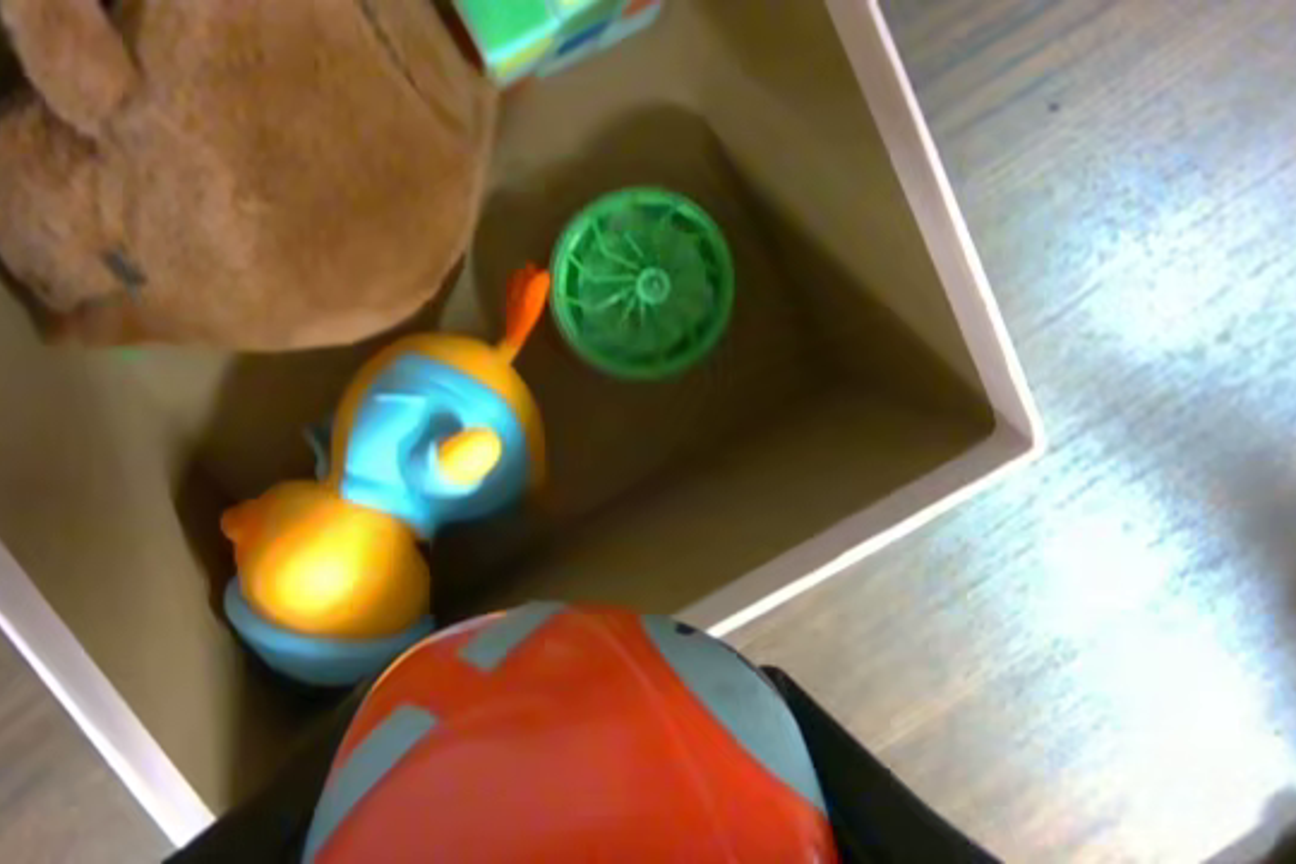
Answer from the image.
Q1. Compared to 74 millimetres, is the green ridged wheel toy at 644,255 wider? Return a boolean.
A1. False

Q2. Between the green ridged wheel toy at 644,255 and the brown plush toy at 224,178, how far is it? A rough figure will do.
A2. 106 millimetres.

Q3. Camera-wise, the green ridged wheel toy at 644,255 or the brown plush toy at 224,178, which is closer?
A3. The brown plush toy.

